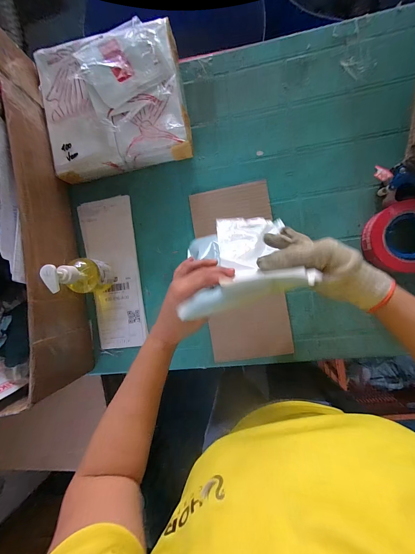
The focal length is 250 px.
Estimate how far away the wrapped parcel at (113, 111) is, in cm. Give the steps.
Endpoints: (101, 33), (127, 172)
Physical size ≈ 26.5 cm
Size in the image = √((127 - 101)² + (172 - 33)²) = 141 px
Distance from the camera = focal length × physical size / size in the image = 250 × 26.5 / 141 = 47.0 cm
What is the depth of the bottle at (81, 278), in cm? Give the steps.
Endpoints: (42, 281), (111, 273)
Physical size ≈ 12.4 cm
Size in the image = √((111 - 42)² + (281 - 273)²) = 69 px
Distance from the camera = focal length × physical size / size in the image = 250 × 12.4 / 69 = 44.9 cm
